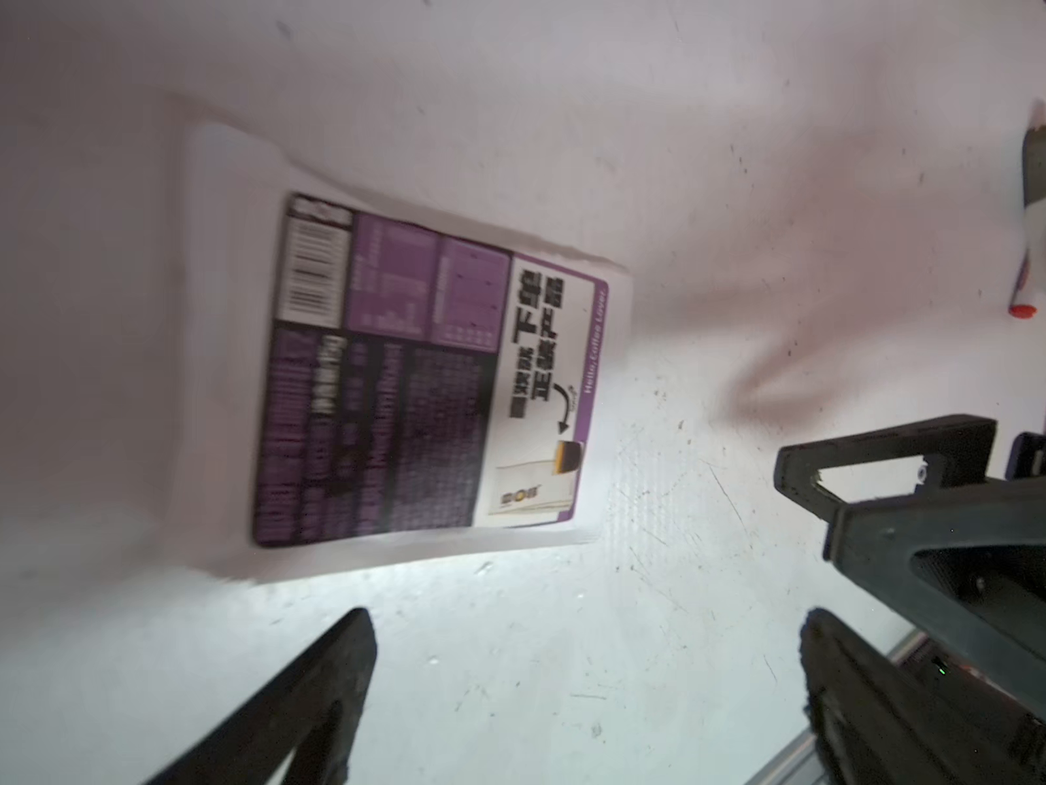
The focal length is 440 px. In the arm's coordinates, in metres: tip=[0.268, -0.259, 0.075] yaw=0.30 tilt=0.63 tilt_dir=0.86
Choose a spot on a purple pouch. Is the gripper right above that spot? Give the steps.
Purple pouch: at (430, 381)
Where the gripper would land: (489, 524)
Error right in the picture ≈ -0.017 m
Error up in the picture ≈ 0.047 m
Picture right, in the arm's axes = (cos(yaw), sin(yaw)) = (cos(0.30), sin(0.30)) = (0.955, 0.296)
Picture up, in the arm's axes = (-sin(yaw), cos(yaw)) = (-0.296, 0.955)
Move = error right · picture right + error up · picture up = -0.017 · (0.955, 0.296) + 0.047 · (-0.296, 0.955) = (-0.030, 0.040) m
Target = tip + move = (0.268, -0.259) + (-0.030, 0.040) = (0.238, -0.219) m
Length of the move = √((-0.030)² + 0.040²) = 0.050 m
Lined up (within 0.02 m)? 0.050 ≥ 0.02, so no
